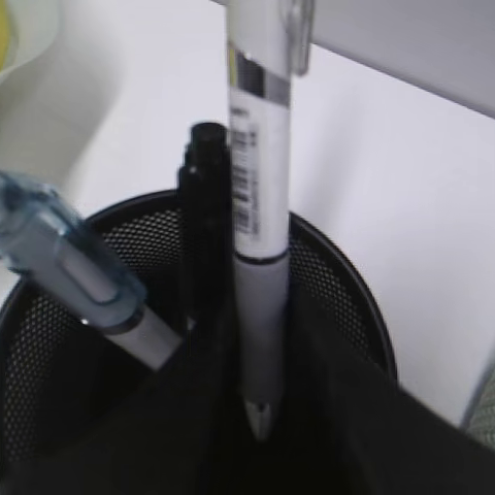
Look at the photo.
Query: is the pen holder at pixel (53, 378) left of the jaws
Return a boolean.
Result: true
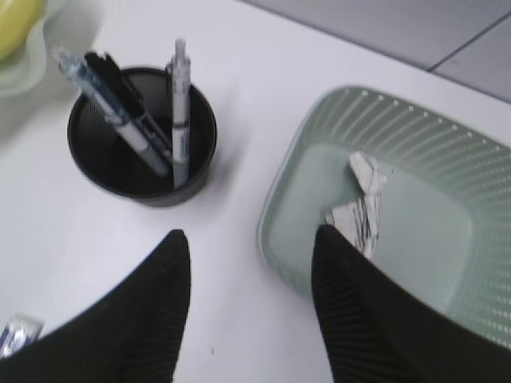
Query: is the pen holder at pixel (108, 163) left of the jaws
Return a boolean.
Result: true
